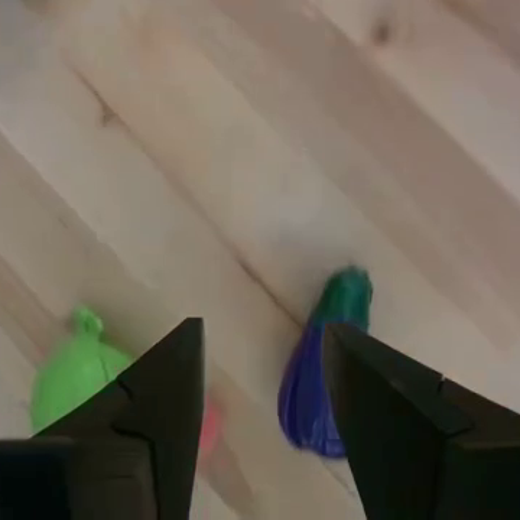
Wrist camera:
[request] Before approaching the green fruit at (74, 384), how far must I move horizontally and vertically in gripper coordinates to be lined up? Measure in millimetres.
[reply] It's 73 millimetres to the left and 59 millimetres down in the gripper's frame.
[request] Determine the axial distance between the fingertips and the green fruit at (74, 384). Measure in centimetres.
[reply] I'd say 6.4 centimetres.
